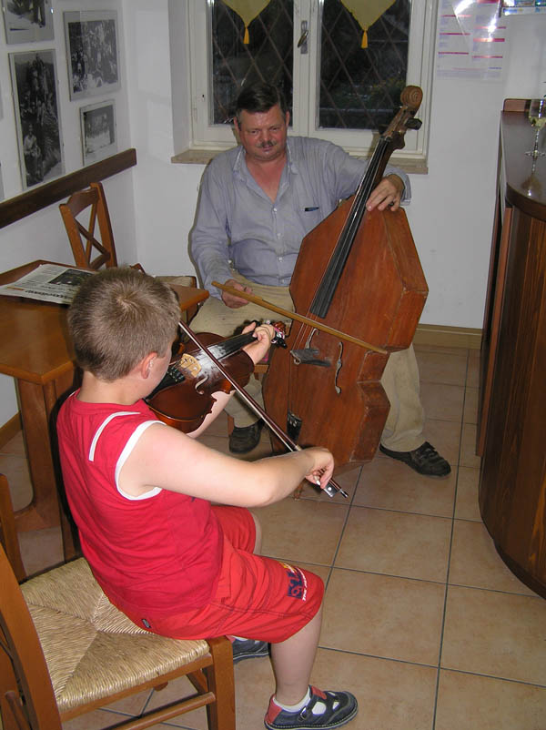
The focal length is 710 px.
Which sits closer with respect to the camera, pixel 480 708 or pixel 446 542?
pixel 480 708

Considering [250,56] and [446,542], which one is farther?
[250,56]

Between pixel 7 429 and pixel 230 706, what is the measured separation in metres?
1.74

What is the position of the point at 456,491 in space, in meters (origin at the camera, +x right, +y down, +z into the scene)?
(0.64, 0.44, 2.46)

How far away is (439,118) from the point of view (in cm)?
324

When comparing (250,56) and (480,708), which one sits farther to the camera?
(250,56)

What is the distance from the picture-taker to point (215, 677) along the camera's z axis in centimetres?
131

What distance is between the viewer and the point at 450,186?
11.0 ft

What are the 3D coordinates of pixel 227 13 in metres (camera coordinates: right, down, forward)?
(-0.22, -1.72, 3.46)

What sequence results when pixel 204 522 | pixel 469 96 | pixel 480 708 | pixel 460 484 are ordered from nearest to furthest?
pixel 204 522
pixel 480 708
pixel 460 484
pixel 469 96

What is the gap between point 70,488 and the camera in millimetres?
1243

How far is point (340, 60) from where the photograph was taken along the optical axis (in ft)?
11.3

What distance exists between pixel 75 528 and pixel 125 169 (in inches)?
80.7

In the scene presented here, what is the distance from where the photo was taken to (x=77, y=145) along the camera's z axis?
305 cm

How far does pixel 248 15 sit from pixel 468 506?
8.21 ft

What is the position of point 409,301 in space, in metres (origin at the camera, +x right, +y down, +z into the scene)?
(0.35, -0.16, 1.81)

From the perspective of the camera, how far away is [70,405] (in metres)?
1.21

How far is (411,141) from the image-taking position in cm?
347

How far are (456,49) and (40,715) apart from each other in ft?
9.95

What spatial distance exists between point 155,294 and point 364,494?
153 centimetres

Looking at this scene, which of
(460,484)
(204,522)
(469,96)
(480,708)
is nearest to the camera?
(204,522)

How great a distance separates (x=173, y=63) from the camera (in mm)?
3406

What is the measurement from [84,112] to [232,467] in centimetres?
244
